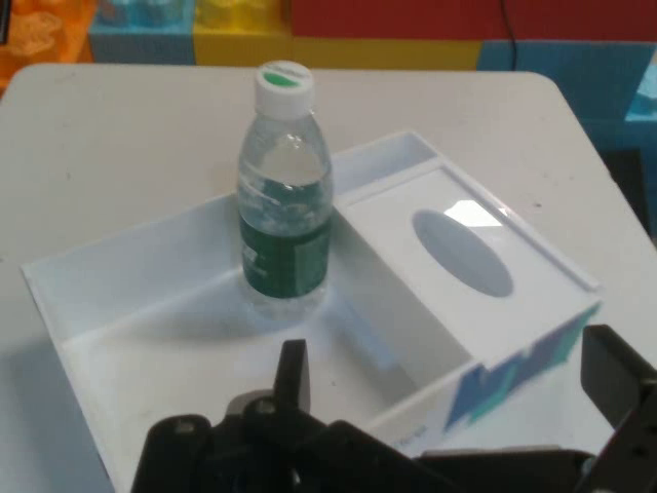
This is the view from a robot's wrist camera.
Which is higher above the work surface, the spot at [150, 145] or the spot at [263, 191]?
It's the spot at [263, 191].

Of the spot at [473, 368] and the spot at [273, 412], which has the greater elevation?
It's the spot at [273, 412].

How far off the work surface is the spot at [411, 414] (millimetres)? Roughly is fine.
Its height is 69 millimetres.

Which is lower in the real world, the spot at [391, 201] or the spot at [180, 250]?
The spot at [180, 250] is lower.

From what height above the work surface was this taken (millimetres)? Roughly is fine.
It's 365 millimetres up.

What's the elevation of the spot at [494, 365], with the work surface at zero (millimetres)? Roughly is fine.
Its height is 76 millimetres.

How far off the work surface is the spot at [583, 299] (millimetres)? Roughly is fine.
It's 77 millimetres up.

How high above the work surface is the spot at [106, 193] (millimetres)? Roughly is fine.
Its height is 0 millimetres.

